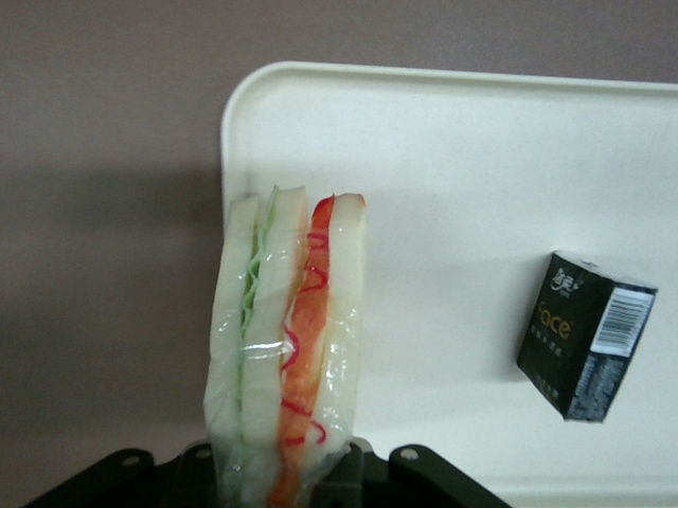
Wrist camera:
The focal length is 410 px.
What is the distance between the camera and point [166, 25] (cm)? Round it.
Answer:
20
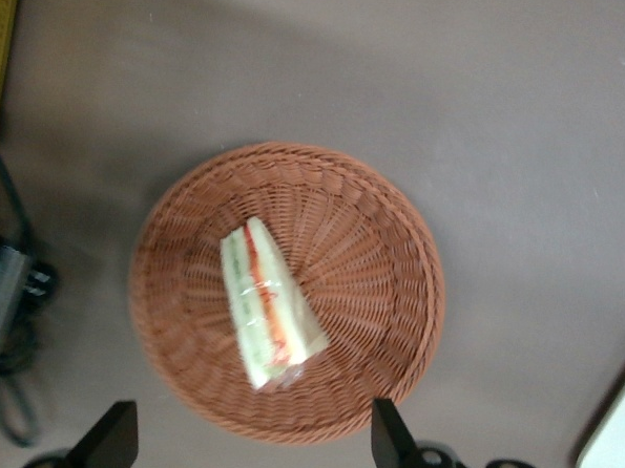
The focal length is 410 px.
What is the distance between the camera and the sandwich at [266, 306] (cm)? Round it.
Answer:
33
